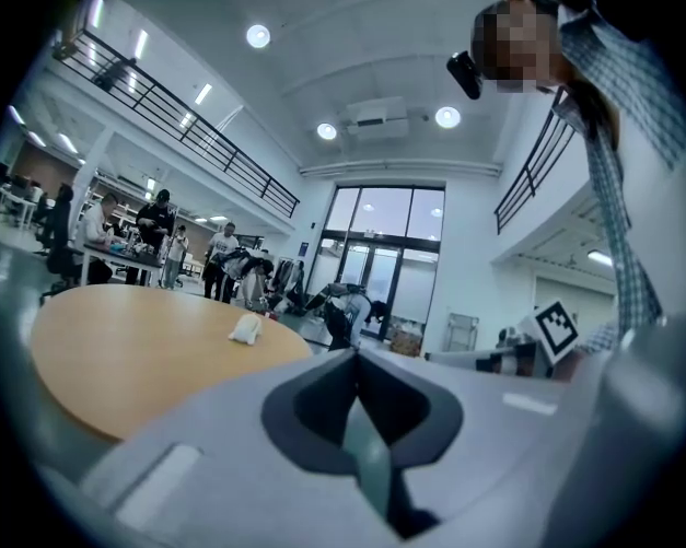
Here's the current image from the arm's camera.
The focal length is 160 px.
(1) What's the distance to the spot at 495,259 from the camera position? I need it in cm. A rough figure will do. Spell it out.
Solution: Two hundred seventy-four centimetres.
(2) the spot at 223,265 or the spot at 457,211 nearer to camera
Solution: The spot at 223,265.
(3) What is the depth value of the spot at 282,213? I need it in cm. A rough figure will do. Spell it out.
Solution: Four hundred twenty-six centimetres.
